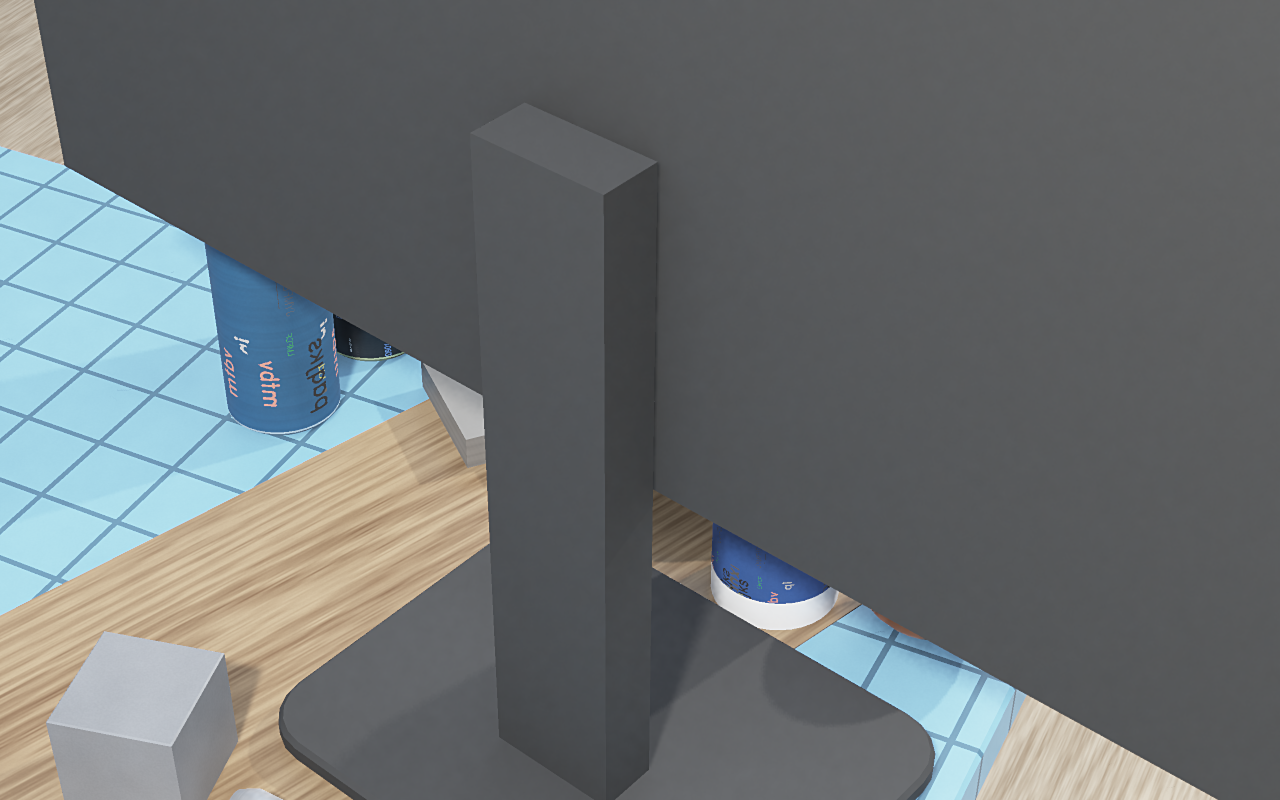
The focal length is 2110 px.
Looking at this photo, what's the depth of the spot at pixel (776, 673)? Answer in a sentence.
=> I'd say 84.9 centimeters.
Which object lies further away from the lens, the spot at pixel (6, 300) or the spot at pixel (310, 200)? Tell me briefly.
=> the spot at pixel (6, 300)
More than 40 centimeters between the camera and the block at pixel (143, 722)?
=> yes
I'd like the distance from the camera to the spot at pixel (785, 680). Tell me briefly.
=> Depth: 84.6 centimeters.
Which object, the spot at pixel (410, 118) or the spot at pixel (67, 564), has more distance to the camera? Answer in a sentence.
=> It would be the spot at pixel (67, 564).
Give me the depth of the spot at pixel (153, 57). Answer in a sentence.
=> The spot at pixel (153, 57) sits about 80.4 centimeters away.
